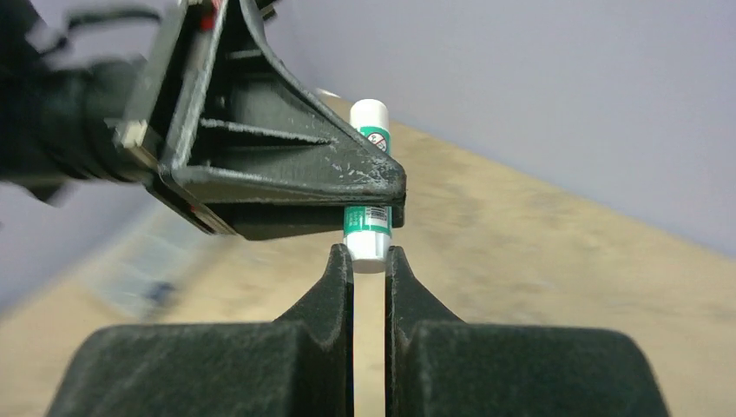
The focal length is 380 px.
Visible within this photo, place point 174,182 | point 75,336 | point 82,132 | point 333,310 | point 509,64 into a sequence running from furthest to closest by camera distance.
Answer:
1. point 75,336
2. point 509,64
3. point 82,132
4. point 174,182
5. point 333,310

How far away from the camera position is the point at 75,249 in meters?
0.620

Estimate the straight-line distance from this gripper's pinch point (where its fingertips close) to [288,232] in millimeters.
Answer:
50

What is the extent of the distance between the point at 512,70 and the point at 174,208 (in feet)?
1.397

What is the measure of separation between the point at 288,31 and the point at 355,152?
67.9cm

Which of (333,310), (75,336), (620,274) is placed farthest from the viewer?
(75,336)

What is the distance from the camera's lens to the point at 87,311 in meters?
0.527

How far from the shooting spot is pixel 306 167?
144 mm

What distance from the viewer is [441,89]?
0.558 meters

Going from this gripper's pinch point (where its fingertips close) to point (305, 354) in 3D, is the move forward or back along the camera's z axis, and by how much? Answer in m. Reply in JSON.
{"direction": "back", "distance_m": 0.114}

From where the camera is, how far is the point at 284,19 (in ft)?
2.311

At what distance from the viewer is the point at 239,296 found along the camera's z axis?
0.492 meters

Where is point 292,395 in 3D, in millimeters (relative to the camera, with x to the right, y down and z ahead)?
(-7, 15, 31)

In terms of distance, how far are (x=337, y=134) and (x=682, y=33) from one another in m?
0.346

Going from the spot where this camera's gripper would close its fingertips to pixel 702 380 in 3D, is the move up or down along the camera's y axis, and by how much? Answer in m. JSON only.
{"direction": "down", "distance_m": 0.123}

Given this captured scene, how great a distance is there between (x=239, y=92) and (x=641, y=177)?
1.442 feet

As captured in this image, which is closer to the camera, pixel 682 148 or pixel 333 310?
pixel 333 310

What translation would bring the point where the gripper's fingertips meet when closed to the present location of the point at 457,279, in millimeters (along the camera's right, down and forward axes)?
(100, 51, 298)

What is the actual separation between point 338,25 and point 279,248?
0.395m

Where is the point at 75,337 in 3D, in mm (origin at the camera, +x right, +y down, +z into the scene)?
(-403, 167, 501)

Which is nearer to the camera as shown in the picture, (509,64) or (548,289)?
(548,289)

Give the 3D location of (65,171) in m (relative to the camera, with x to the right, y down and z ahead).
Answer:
(-0.145, -0.020, 0.174)

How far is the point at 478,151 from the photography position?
0.581m

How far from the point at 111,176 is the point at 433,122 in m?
0.509

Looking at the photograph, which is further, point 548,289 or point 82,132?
point 548,289

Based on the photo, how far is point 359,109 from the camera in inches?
6.56

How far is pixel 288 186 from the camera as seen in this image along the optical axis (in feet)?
0.451
